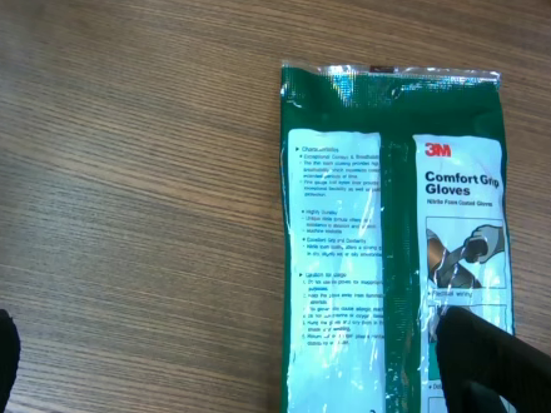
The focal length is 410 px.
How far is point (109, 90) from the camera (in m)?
0.239
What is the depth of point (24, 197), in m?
0.229
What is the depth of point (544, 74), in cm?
25.6
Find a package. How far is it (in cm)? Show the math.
Location: (395, 157)
Endpoints: (287, 238), (507, 238)
Apparent size = 507 - 287 = 220 px
True size: about 12.7 cm
Distance from the camera = focal length * true size / apparent size = 410 * 12.7 / 220 = 23.7 cm
